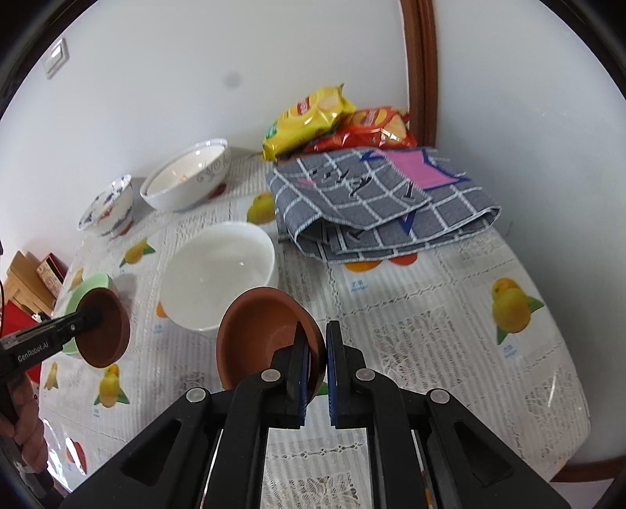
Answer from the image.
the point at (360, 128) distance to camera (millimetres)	349
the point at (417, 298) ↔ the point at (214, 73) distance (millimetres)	540
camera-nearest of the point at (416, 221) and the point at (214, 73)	point at (416, 221)
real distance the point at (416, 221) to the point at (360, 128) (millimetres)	206
